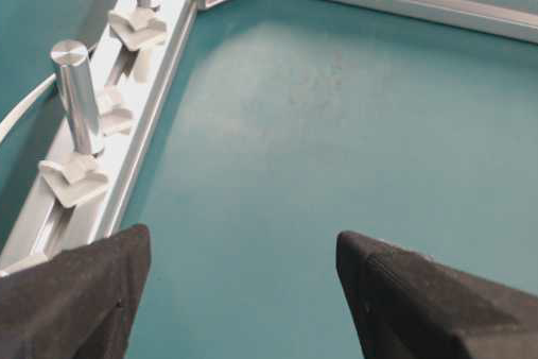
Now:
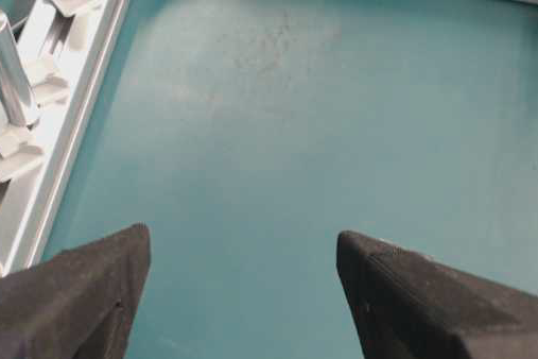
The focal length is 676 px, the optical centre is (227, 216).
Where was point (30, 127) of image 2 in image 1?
[95, 156]
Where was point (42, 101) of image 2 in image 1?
[108, 131]
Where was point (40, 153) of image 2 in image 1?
[105, 181]
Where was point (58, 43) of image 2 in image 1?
[122, 75]
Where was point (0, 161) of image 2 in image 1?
[66, 188]
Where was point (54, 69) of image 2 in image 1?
[121, 101]
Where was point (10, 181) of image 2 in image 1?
[75, 206]
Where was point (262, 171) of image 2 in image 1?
[314, 206]
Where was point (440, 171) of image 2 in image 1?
[490, 212]
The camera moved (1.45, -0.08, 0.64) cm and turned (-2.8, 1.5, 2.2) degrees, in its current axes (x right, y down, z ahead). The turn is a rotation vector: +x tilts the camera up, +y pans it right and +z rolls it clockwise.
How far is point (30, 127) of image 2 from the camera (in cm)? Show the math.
Same point in image 1: (95, 156)
Lens distortion: small
Corrected for the turn = (95, 156) rotated by (2.8, -1.5, -2.2) degrees = (73, 128)
Disparity in x = 73 - 30 = 43 px
Pixels from centre = 73 - 227 = -154 px
Depth = (focal length · move right - pixels from centre · move ahead) / disparity = (676 · 1.45 - (-154) · 0.64) / 43 = (980.2 - (-98.56)) / 43 = 1078.76 / 43 = 25.1 cm
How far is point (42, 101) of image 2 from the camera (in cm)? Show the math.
Same point in image 1: (108, 131)
Lens distortion: small
Corrected for the turn = (108, 131) rotated by (2.8, -1.5, -2.2) degrees = (85, 102)
Disparity in x = 85 - 42 = 43 px
Pixels from centre = 85 - 227 = -142 px
Depth = (focal length · move right - pixels from centre · move ahead) / disparity = (676 · 1.45 - (-142) · 0.64) / 43 = (980.2 - (-90.88)) / 43 = 1071.08 / 43 = 24.9 cm
